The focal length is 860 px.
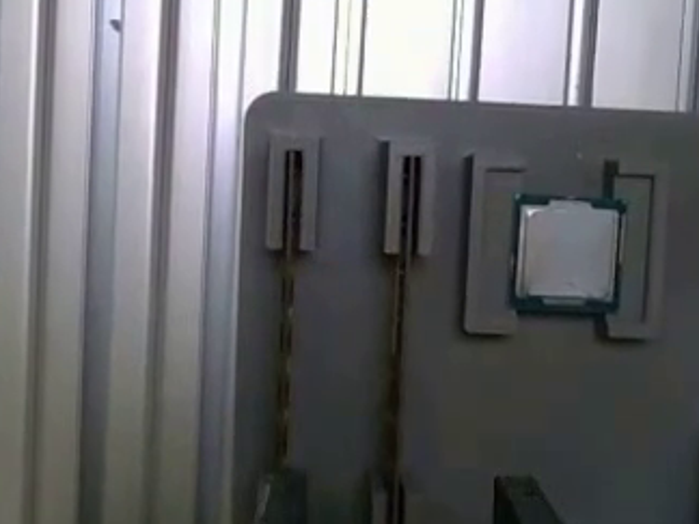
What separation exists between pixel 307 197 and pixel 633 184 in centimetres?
10.5

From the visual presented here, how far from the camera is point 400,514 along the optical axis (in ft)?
0.91

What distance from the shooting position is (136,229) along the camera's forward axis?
0.28 m

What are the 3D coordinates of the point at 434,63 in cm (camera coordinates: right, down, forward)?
(2.8, -6.6, 28.2)

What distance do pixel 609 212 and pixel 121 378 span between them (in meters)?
0.17

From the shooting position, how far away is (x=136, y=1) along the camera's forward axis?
0.27m

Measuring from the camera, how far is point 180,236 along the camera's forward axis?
0.28 m

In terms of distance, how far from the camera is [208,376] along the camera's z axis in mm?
287

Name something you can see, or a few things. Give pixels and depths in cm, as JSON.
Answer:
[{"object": "grey holder", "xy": [555, 421], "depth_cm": 28.8}, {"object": "ram", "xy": [391, 354], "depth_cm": 28.2}]

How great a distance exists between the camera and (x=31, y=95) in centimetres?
27.5

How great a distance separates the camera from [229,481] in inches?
11.31

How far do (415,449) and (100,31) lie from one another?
17.2 cm

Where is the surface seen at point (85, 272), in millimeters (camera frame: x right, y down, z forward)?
(-87, 3, 281)

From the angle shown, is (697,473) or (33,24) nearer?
(33,24)

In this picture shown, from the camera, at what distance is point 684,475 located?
0.962 ft

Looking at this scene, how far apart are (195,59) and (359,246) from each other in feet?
0.27
